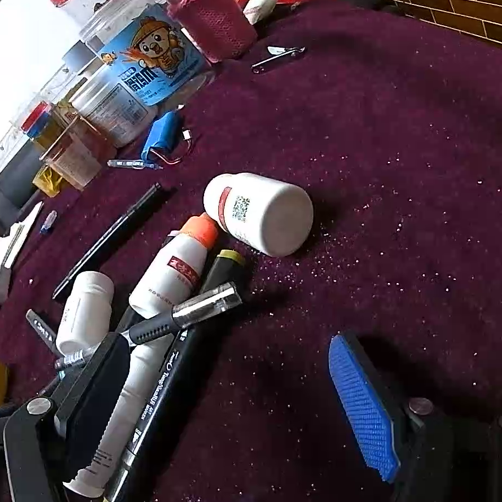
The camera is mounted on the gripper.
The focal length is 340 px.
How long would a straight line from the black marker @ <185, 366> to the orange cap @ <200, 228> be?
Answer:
0.076 m.
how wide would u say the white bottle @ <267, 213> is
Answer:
0.030 m.
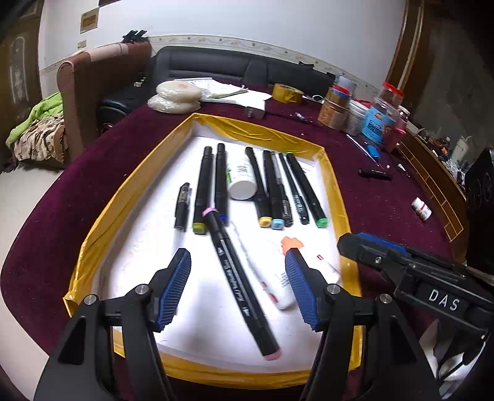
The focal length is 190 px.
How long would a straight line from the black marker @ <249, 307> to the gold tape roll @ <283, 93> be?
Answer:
0.618 m.
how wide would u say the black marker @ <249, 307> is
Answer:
0.015 m.
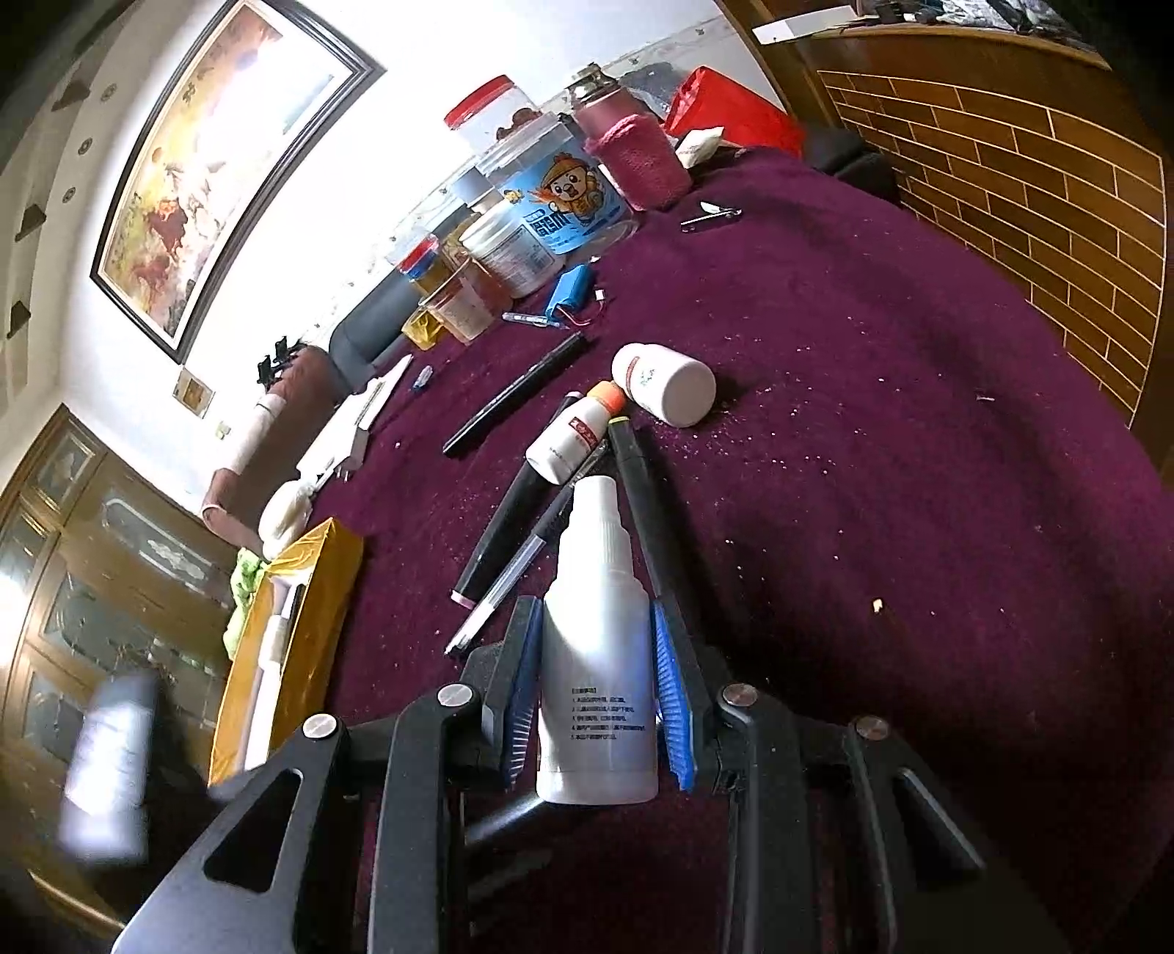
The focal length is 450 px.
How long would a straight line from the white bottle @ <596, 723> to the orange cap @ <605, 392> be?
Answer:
0.189 m.
